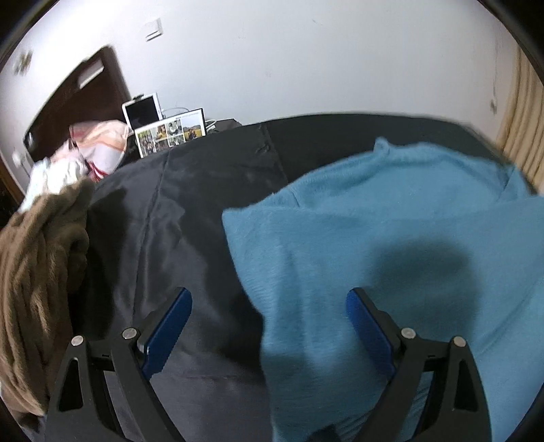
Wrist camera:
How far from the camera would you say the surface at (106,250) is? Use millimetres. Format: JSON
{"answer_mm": 190}
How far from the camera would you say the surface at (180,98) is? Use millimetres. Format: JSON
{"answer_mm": 732}
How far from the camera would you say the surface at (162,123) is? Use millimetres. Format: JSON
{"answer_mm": 585}
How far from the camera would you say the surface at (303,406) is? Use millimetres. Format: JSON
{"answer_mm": 81}
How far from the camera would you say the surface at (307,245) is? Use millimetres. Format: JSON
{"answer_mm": 140}
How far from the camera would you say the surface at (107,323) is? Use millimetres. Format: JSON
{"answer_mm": 135}
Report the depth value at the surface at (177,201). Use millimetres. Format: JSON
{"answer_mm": 219}
